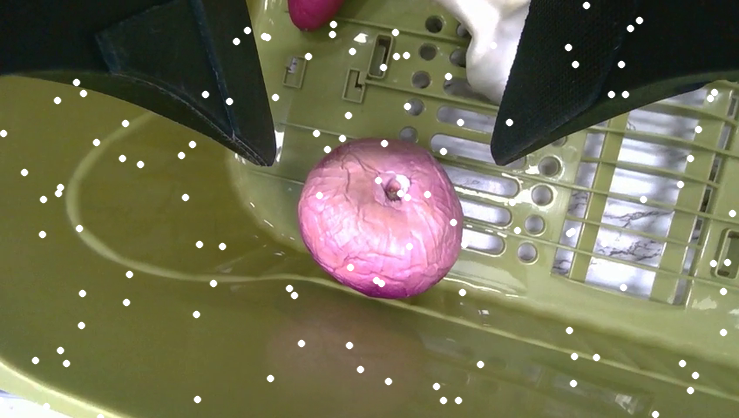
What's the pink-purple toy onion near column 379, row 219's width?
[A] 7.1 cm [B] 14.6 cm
[A]
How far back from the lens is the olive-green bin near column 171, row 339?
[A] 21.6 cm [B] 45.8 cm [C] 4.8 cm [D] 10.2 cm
[D]
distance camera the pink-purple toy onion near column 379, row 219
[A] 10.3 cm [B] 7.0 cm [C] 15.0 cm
[C]
